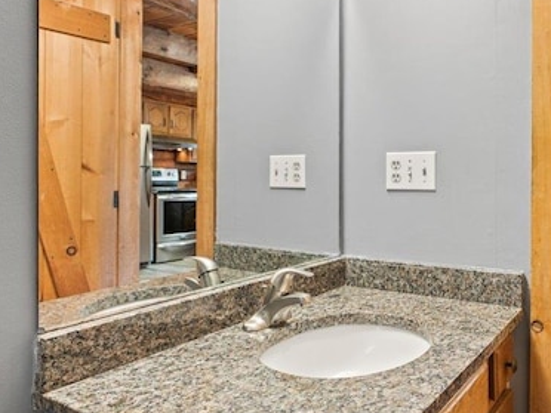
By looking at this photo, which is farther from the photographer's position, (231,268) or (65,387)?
(231,268)

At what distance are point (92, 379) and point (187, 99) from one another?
65 cm

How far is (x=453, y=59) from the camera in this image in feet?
4.40

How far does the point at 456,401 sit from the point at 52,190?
2.56 feet

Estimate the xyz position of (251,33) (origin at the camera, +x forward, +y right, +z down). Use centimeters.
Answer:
(144, -6, -49)

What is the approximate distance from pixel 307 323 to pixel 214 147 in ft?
1.66

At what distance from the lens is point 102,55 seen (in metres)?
1.06

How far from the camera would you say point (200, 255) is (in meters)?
1.32

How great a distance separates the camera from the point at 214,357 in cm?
101

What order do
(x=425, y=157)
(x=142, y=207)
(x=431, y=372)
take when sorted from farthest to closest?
1. (x=425, y=157)
2. (x=142, y=207)
3. (x=431, y=372)

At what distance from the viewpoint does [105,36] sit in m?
1.07

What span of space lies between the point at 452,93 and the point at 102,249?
94 centimetres

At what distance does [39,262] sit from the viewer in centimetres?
91

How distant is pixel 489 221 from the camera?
4.26 ft

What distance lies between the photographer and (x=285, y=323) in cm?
122

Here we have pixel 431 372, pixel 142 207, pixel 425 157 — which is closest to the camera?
pixel 431 372

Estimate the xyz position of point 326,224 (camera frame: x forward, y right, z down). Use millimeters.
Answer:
(1578, 160, 53)

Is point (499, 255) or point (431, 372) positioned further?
point (499, 255)

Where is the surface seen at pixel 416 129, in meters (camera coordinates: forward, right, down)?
(1.43, 0.41, -0.22)

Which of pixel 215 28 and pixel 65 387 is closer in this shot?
pixel 65 387

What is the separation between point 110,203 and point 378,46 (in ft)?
2.91

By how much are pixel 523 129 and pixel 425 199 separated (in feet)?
1.08

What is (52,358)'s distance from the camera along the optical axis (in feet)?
2.90
